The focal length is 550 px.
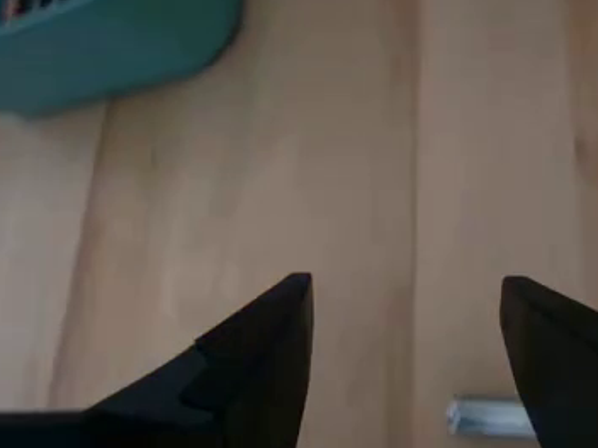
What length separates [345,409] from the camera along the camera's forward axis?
6.43 inches

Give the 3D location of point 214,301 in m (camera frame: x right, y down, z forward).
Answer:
(-0.028, 0.026, 0.195)

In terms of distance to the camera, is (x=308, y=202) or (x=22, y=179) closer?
(x=308, y=202)

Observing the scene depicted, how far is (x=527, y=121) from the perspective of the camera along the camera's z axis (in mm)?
161

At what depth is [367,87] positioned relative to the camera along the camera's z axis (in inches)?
7.49

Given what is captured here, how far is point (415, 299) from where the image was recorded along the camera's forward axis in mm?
163

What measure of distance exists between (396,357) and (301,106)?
0.10 m

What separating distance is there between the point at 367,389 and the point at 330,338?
1.9 centimetres

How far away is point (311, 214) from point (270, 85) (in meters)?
0.06

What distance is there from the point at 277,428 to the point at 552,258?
10.2cm

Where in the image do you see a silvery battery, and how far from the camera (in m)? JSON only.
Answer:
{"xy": [490, 418], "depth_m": 0.142}

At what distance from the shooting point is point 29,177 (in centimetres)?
25.7

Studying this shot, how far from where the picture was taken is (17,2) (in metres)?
0.28

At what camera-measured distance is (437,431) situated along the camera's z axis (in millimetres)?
150

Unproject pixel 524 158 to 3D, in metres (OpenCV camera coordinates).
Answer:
(0.068, -0.020, 0.159)

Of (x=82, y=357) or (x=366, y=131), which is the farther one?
(x=82, y=357)

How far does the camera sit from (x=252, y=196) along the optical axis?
0.20 metres
